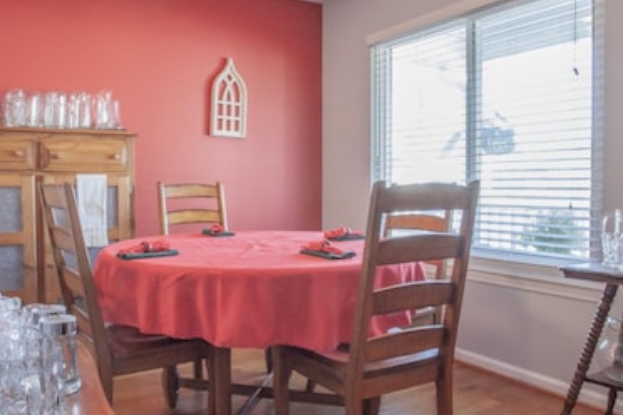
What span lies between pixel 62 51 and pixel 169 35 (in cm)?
75

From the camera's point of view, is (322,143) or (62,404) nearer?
(62,404)

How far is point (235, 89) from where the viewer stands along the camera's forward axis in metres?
3.99

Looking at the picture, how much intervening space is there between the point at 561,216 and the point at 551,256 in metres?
0.22

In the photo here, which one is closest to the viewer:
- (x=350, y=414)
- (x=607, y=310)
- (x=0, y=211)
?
(x=350, y=414)

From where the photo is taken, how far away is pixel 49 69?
10.6 ft

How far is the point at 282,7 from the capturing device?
4.22 meters

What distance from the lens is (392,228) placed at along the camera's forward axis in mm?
2703

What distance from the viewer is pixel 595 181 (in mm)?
2667

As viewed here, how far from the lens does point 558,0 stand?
283cm

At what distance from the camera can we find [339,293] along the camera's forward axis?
177 cm

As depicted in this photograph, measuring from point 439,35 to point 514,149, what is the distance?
94 centimetres

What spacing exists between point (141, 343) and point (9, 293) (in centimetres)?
135

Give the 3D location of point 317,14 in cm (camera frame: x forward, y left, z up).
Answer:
(440, -3, 160)

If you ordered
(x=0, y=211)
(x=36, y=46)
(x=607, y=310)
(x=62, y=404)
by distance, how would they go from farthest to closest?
(x=36, y=46), (x=0, y=211), (x=607, y=310), (x=62, y=404)

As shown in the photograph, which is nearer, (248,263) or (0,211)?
(248,263)

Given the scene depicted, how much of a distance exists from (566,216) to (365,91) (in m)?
1.77

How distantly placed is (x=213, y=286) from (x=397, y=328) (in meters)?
0.72

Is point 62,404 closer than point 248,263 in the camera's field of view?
Yes

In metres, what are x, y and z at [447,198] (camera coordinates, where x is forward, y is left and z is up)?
(1.68, -0.42, 0.03)

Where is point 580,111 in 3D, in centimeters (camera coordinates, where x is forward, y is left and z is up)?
(274, -131, 47)

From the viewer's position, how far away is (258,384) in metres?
2.70

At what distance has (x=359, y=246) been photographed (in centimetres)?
225
